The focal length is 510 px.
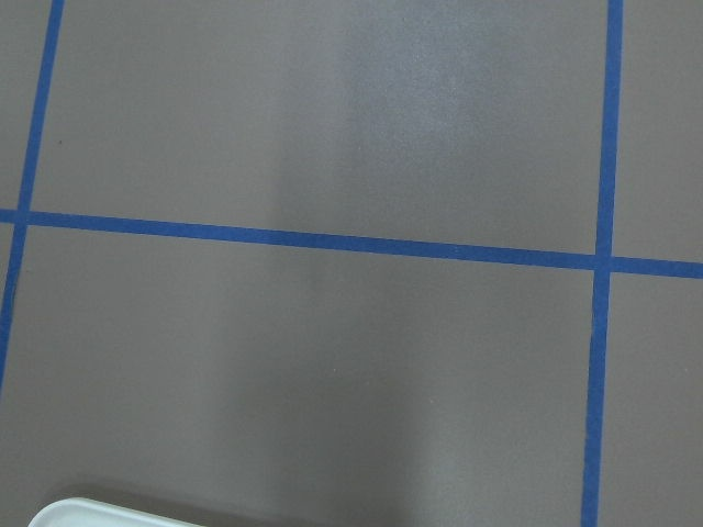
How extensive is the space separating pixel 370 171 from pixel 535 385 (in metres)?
0.18

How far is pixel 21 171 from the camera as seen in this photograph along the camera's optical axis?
0.37 m

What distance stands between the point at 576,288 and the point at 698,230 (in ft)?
0.28

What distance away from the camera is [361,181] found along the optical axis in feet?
1.13

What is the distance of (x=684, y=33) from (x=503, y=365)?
0.824 ft

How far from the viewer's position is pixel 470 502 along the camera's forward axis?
32.0 centimetres

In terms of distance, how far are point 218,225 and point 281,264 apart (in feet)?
0.17

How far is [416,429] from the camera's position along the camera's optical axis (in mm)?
327

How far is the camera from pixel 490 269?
332mm

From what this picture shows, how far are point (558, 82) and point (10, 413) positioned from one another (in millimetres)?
439

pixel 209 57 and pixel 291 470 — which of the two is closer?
pixel 291 470

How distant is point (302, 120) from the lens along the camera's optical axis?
35.3 cm

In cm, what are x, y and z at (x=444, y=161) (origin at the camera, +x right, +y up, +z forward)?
(6.2, 6.7, 34.1)

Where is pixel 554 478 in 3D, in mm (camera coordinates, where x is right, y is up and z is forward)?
(127, -136, 316)

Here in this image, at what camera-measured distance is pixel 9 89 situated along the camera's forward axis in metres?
0.38

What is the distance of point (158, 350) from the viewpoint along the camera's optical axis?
0.35m

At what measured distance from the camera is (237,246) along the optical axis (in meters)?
0.35

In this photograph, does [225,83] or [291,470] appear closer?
[291,470]

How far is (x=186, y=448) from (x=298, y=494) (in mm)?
81

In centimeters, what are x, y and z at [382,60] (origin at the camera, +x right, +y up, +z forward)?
(2.2, 13.9, 35.2)
